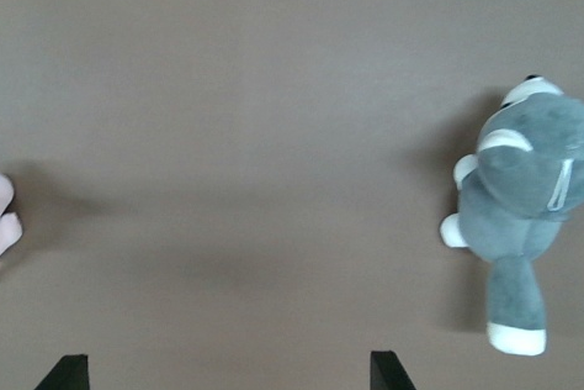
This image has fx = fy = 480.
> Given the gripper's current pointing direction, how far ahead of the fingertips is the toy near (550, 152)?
About 25.1 cm.
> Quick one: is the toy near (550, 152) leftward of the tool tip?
No.
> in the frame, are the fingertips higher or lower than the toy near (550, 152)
Lower.
